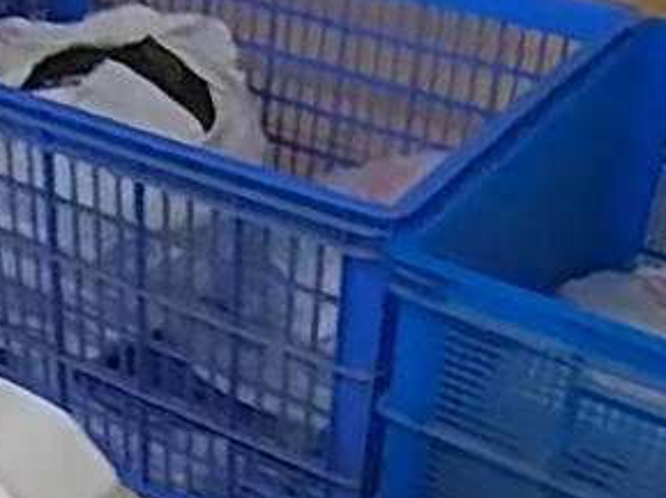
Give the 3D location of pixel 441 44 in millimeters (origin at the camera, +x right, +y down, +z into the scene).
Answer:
(171, -325, 2112)

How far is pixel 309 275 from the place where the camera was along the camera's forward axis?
1365 millimetres

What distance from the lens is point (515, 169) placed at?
1483 millimetres

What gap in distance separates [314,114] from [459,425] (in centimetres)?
92.5

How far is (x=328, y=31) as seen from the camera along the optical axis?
85.46 inches

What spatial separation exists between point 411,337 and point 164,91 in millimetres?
774

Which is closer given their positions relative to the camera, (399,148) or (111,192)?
(111,192)

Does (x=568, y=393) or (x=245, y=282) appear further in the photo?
(x=245, y=282)

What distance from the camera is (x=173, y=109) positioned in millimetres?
1940

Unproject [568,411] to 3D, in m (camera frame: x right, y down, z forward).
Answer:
(0.224, 0.156, 1.266)

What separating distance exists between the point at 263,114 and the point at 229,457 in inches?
29.88

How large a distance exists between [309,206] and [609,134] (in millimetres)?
645

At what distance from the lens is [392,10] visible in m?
2.149

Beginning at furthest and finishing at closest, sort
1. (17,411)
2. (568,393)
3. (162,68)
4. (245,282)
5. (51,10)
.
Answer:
(51,10) > (162,68) > (245,282) > (568,393) > (17,411)

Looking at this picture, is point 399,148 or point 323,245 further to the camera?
point 399,148

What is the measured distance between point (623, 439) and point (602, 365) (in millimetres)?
82

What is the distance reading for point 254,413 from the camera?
4.929ft

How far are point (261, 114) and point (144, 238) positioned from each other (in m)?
0.706

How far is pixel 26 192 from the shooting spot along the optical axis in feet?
5.079

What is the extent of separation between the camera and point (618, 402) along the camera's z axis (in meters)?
1.247

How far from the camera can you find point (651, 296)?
1642mm

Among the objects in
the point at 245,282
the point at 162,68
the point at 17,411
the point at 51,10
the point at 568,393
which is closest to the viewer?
the point at 17,411

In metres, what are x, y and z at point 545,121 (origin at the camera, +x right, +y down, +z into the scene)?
(0.240, -0.145, 1.513)
